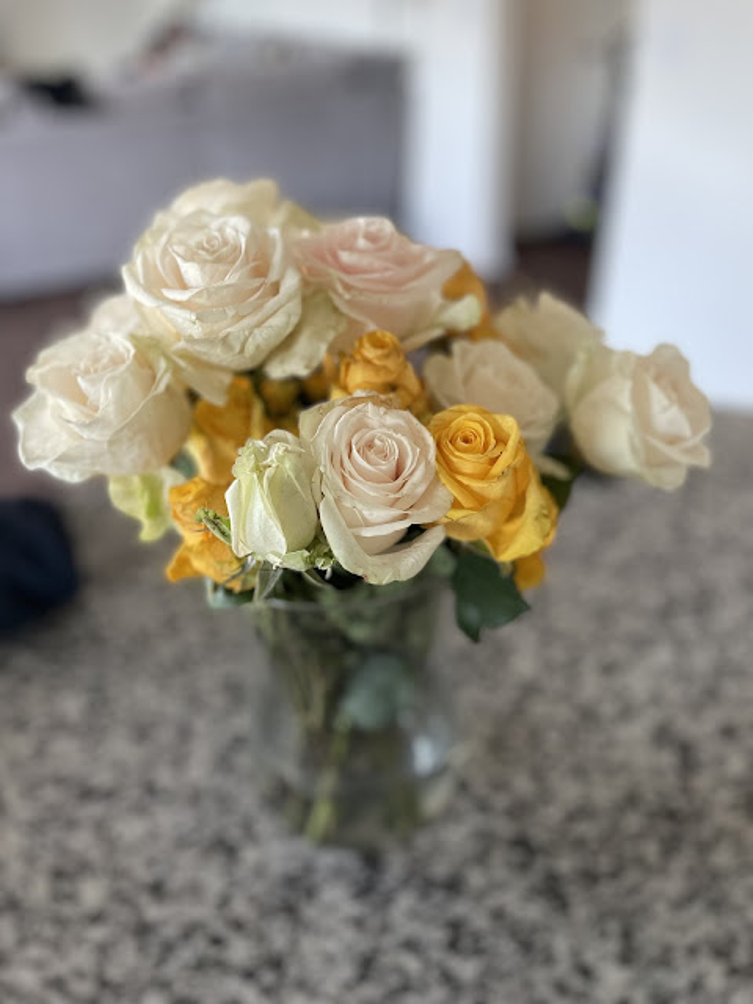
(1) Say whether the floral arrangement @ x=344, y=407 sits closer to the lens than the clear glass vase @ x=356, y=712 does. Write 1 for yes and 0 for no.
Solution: 1
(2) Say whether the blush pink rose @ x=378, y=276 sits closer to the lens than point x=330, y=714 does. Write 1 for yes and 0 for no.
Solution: 1
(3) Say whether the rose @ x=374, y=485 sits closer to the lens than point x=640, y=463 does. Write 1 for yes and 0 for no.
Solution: 1
